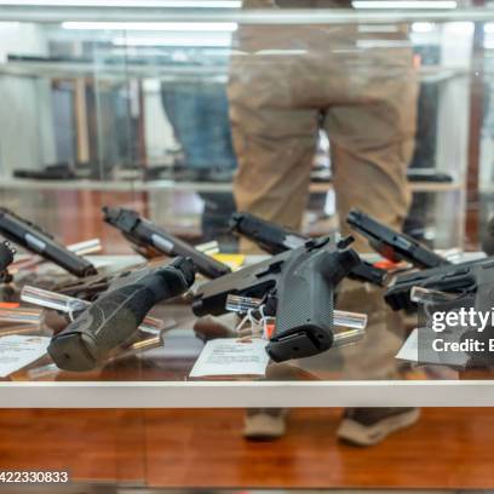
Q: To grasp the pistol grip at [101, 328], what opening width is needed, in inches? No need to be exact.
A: roughly 2 inches
